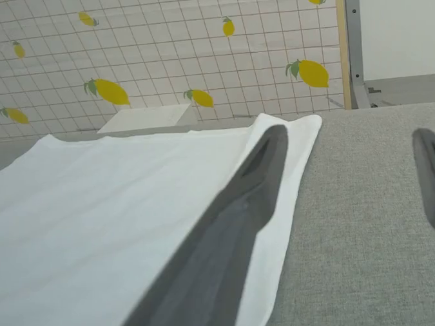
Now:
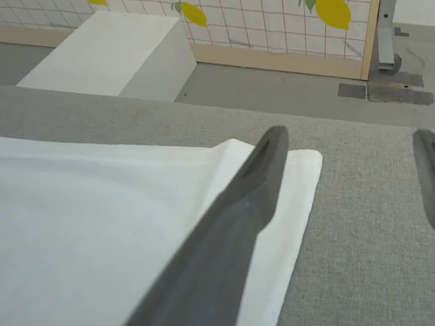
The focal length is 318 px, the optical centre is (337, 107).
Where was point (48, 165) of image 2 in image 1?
[134, 150]
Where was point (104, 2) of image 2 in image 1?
[127, 101]
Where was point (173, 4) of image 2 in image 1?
[185, 93]
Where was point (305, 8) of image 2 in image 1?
[291, 76]
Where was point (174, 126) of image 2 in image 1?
[213, 124]
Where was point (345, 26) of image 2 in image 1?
[325, 84]
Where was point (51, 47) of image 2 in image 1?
hidden
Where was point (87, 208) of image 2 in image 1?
[166, 161]
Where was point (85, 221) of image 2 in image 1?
[166, 166]
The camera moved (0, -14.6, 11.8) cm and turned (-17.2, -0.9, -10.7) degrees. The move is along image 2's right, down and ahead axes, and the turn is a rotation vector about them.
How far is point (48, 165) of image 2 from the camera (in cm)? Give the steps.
Same point in image 1: (134, 150)
Lens distortion: too large to triangulate
Depth ~ 23.5 cm
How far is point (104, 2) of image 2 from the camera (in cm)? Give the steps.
Same point in image 1: (127, 101)
Lens distortion: too large to triangulate
Depth ~ 75.8 cm
